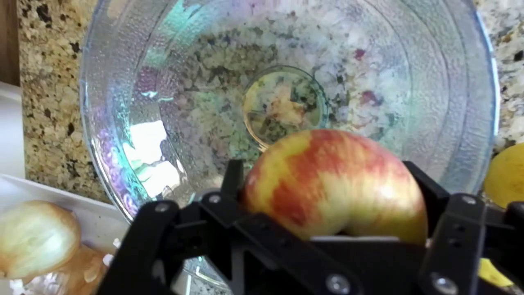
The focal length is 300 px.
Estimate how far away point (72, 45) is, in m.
0.34
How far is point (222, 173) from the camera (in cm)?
34.5
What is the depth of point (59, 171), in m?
0.40
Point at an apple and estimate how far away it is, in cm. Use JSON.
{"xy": [330, 184], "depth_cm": 11.2}
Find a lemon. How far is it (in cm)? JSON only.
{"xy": [504, 177], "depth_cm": 24.2}
